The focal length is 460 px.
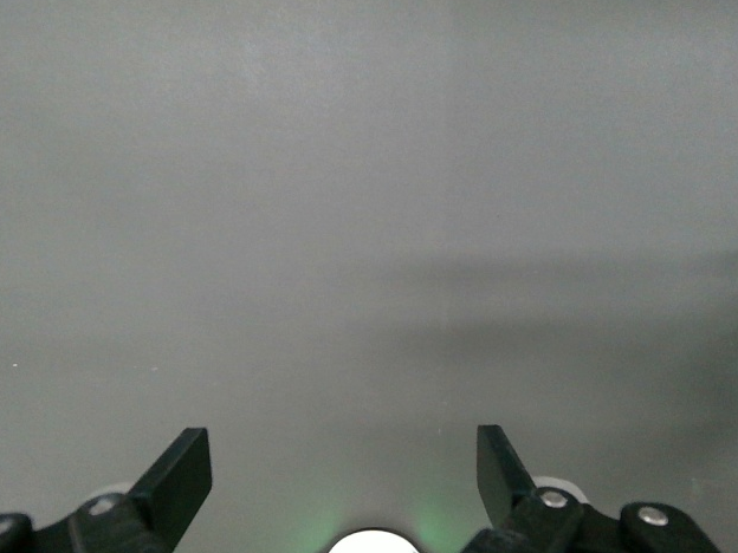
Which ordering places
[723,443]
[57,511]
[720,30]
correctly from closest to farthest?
[720,30]
[723,443]
[57,511]

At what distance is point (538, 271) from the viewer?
21.78 inches

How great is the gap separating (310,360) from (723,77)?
0.57m

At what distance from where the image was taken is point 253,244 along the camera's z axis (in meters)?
0.56

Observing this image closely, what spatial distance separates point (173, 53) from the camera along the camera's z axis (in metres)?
0.50

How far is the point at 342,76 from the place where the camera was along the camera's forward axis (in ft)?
1.65

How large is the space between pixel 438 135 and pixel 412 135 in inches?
1.15

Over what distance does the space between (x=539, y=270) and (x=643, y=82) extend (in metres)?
0.23

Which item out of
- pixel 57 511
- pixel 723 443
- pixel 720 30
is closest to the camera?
pixel 720 30

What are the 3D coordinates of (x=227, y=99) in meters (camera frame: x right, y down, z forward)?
(-0.158, -0.197, 0.514)

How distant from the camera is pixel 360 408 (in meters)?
0.61

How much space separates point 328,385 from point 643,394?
41.6 cm

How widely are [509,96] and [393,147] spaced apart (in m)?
0.14

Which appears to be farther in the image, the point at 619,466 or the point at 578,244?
the point at 619,466

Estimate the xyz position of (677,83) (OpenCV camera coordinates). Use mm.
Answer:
(335, -210, 492)

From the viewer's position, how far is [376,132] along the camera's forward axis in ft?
1.70

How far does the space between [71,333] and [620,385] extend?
720mm

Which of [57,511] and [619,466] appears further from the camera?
[57,511]

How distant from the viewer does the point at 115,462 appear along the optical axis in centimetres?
64.9

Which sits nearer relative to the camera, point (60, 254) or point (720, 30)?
point (720, 30)

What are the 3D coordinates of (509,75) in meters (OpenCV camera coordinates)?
(0.152, -0.219, 0.496)

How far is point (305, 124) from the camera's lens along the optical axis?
51.8cm

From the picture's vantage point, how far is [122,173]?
1.769ft
